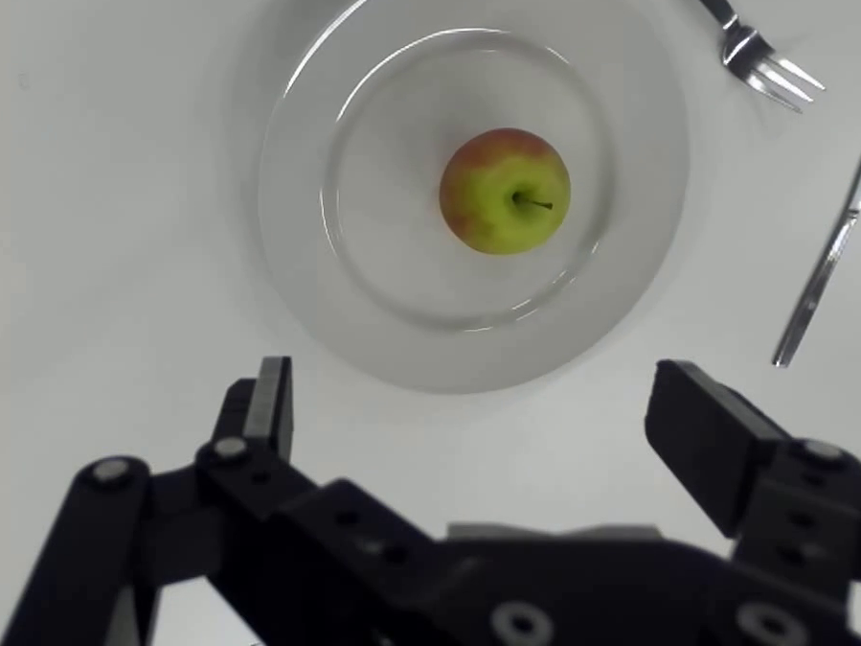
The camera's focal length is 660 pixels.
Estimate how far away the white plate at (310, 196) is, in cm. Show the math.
Physical size ≈ 25.4 cm
Edges: (259, 174), (689, 174)
Apparent size = 689 − 259 = 430 px
Distance from the camera = focal length × physical size / apparent size = 660 × 25.4 / 430 = 39.0 cm
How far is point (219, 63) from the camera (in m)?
0.36
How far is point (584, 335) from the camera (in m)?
0.42
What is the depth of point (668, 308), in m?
0.45
